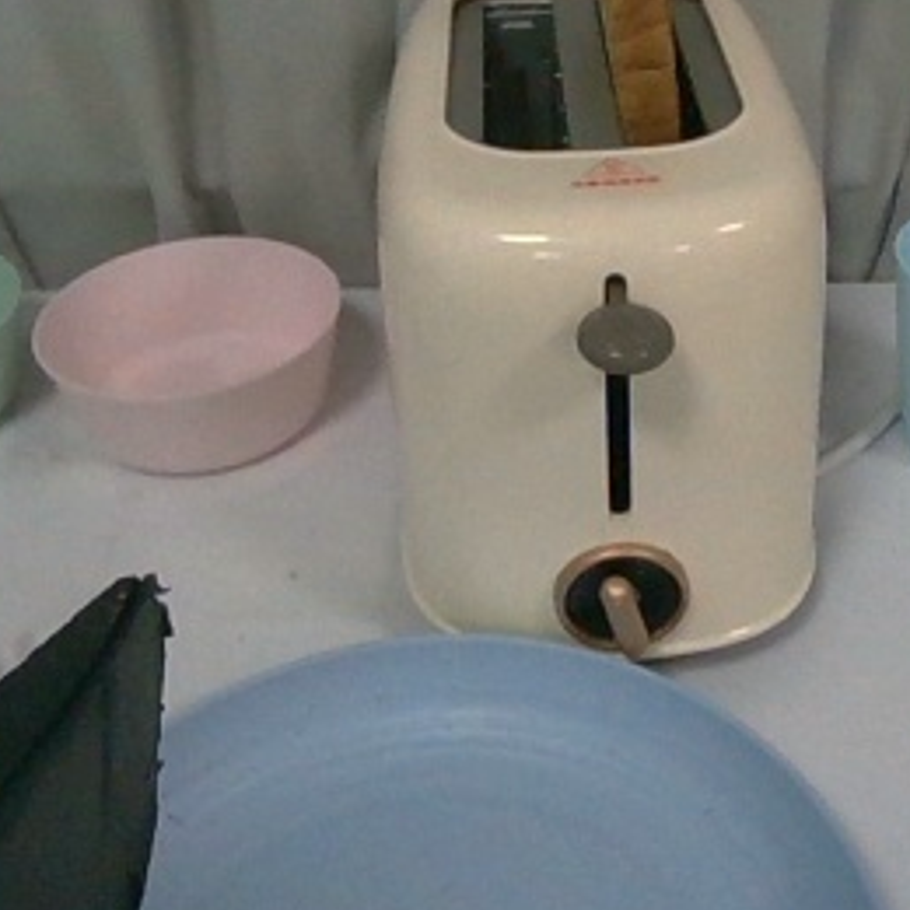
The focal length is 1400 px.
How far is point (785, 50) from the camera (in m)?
0.550
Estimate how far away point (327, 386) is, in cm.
57.1
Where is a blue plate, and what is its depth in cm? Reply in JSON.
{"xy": [481, 866], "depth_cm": 37.0}
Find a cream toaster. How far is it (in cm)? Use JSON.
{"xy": [607, 306], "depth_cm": 35.6}
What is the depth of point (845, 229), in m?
0.617
